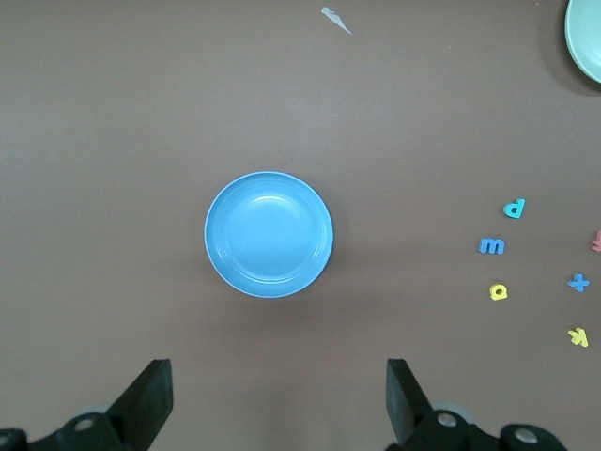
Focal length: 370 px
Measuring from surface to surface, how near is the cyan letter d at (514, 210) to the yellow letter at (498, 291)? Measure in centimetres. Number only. 10.9
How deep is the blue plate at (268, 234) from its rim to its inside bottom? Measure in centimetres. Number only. 1.9
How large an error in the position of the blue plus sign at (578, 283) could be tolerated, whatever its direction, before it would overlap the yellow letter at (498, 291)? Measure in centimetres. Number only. 9.8
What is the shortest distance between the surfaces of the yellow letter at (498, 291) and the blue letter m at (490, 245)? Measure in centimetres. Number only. 5.0
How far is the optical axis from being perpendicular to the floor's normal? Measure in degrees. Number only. 82
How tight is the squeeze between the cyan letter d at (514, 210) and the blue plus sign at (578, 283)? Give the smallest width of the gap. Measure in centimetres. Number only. 14.0
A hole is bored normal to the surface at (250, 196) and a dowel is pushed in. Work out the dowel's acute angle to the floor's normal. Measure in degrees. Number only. 10
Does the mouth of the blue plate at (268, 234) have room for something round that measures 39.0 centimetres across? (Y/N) N
